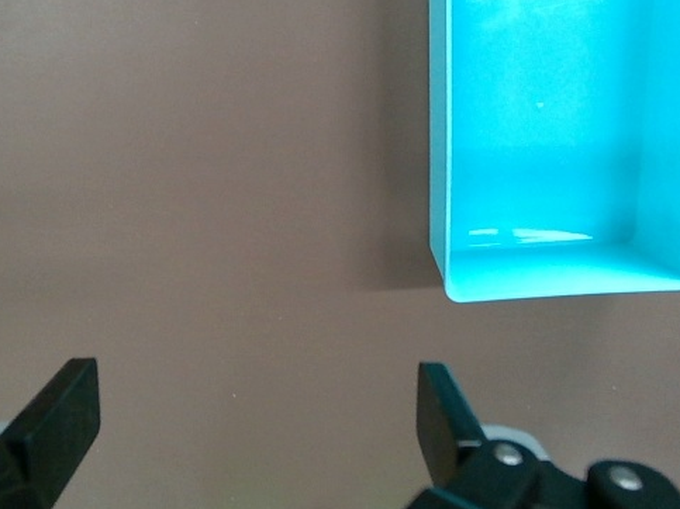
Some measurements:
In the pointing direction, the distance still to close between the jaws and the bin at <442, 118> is 33.4 cm.
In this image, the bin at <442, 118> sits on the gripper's right.
